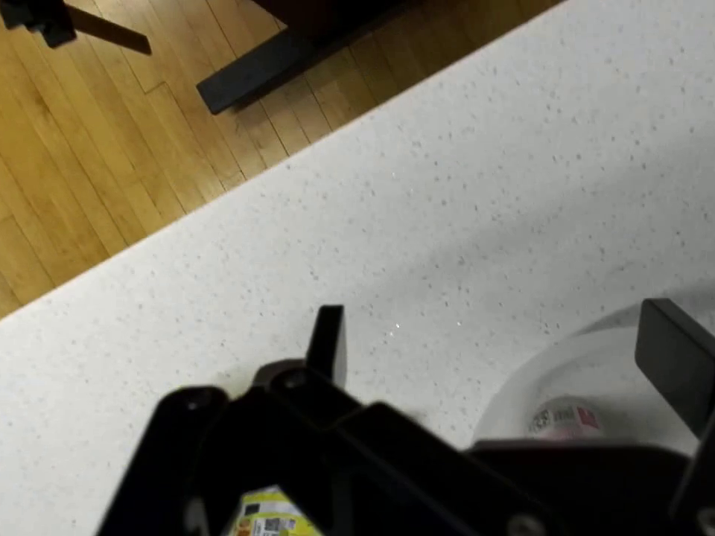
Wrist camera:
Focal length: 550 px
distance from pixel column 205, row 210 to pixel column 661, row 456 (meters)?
0.340 meters
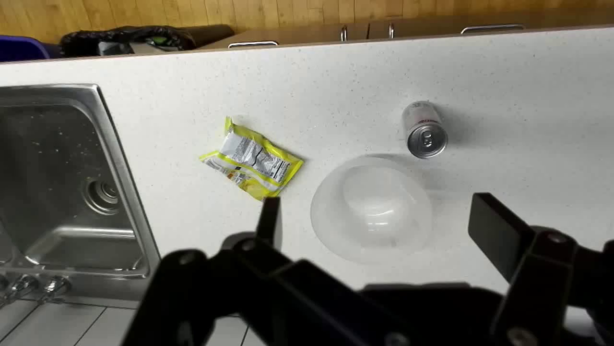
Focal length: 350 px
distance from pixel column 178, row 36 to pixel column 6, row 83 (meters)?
0.612 meters
